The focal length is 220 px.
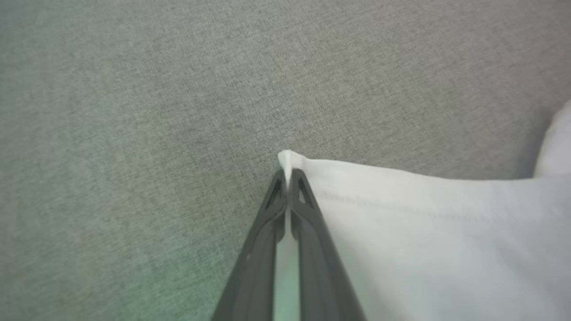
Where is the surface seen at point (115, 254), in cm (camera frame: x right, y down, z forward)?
(-7.3, 3.6, 8.9)

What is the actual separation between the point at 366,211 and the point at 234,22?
0.11 meters

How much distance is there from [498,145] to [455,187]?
0.120 ft

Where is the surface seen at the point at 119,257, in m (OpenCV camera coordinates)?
(-0.071, 0.038, 0.089)

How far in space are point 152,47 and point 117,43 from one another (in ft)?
0.06

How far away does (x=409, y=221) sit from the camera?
0.10 m

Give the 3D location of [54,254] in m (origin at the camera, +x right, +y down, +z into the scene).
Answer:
(-0.101, 0.037, 0.088)

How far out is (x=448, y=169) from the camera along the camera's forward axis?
0.340 ft

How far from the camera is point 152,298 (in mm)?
88

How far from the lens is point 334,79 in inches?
4.17

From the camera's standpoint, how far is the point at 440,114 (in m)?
0.11

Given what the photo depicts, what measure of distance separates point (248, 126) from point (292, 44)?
4.9 centimetres

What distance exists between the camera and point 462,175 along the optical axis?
0.10 m

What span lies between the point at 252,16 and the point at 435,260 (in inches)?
5.85

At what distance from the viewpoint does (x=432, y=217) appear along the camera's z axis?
97 millimetres

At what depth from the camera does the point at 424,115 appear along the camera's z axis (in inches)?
4.17

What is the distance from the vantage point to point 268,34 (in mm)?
108

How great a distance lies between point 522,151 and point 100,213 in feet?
0.69
